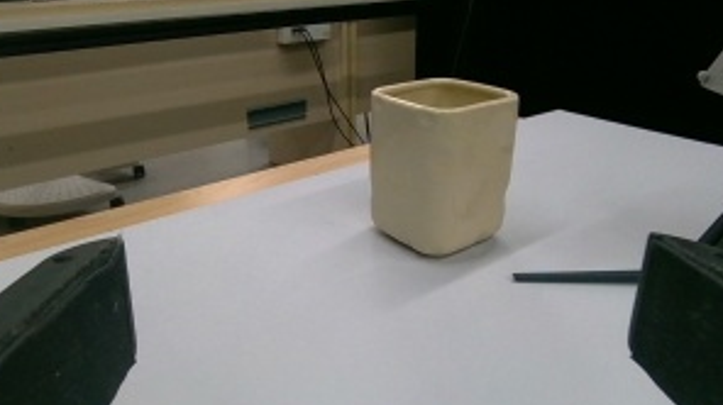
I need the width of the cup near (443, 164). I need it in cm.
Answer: 9.8 cm
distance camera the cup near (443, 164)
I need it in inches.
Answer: 13.2 in
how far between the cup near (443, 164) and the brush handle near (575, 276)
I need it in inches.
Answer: 4.5 in
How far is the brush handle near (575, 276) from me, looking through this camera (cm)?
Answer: 34.3 cm
